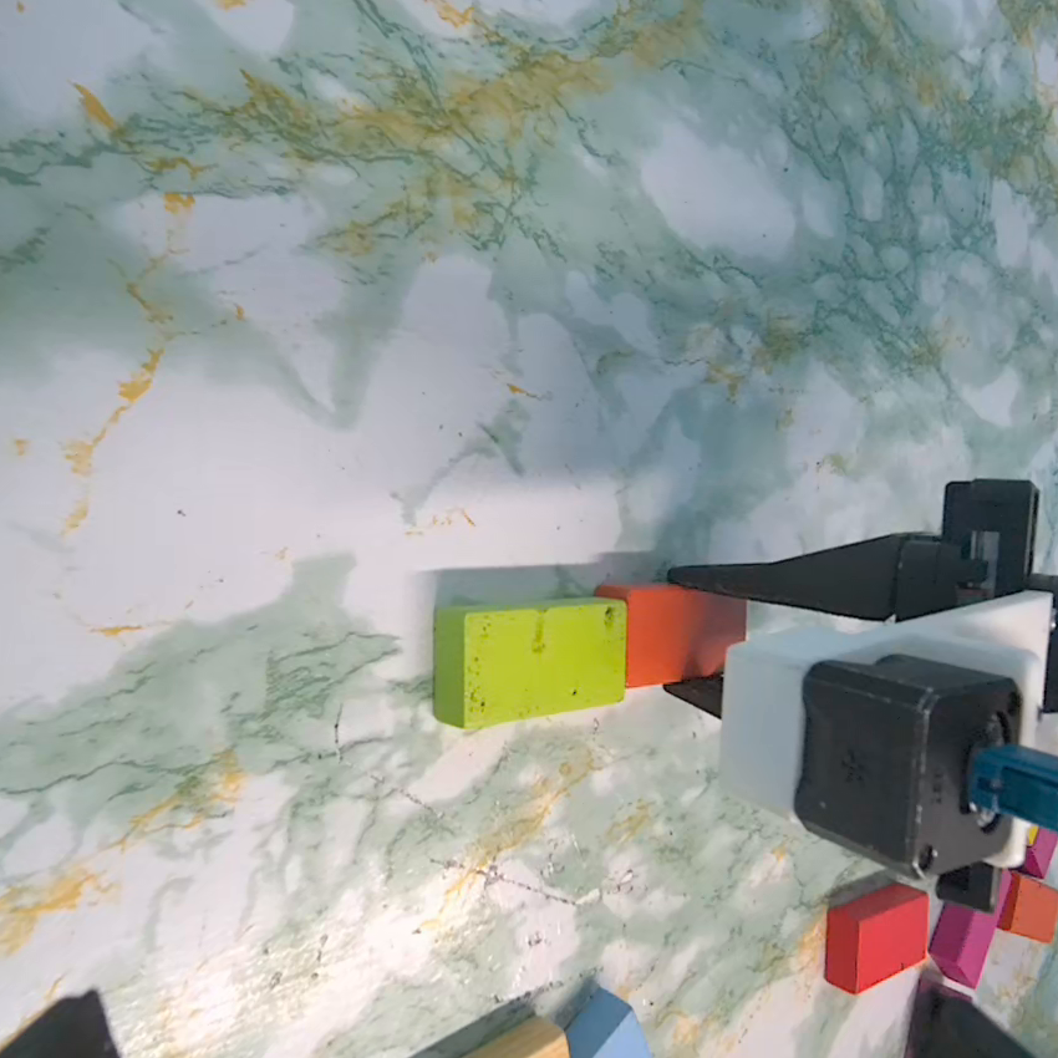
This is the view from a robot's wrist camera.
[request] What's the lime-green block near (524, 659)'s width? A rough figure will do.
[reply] About 0.03 metres.
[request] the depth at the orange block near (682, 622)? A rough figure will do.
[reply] About 0.27 metres.
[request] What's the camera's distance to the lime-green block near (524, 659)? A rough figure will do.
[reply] About 0.23 metres.
